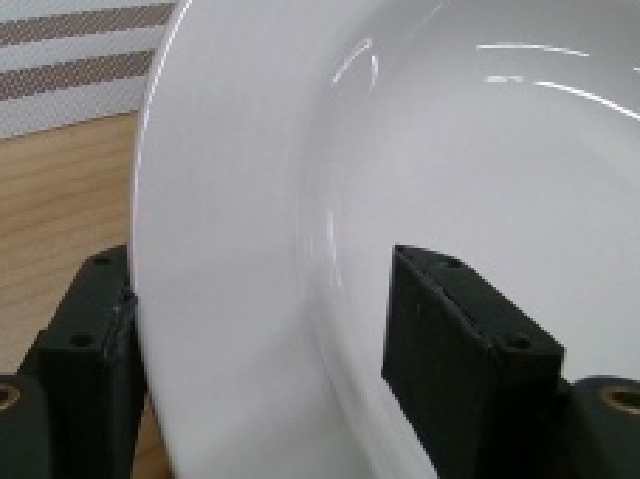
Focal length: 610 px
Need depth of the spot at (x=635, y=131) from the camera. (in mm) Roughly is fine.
190 mm.
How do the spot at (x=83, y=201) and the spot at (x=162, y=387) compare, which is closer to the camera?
The spot at (x=162, y=387).
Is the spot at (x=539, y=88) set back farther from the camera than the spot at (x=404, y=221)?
Yes.
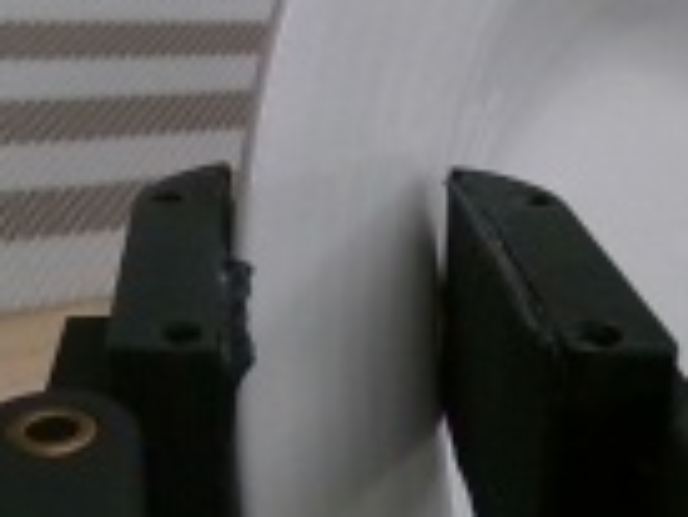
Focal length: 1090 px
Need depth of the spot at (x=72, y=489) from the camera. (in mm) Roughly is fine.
65 mm.
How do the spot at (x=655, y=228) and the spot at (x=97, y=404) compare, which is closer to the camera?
The spot at (x=97, y=404).
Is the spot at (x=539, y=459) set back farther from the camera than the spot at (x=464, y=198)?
No.
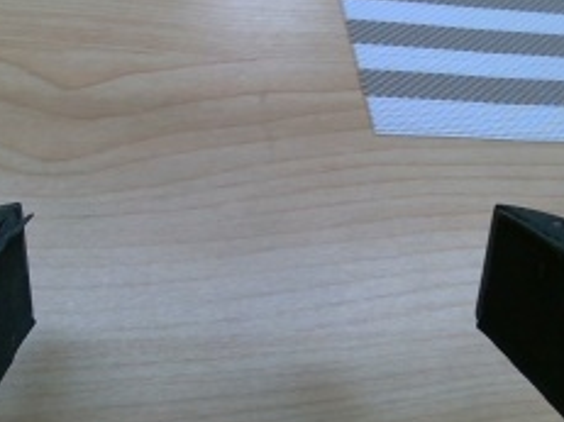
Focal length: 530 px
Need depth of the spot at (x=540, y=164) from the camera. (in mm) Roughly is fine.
175 mm.
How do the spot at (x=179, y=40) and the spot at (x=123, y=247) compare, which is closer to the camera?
The spot at (x=123, y=247).
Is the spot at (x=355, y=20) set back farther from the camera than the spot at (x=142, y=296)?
Yes.
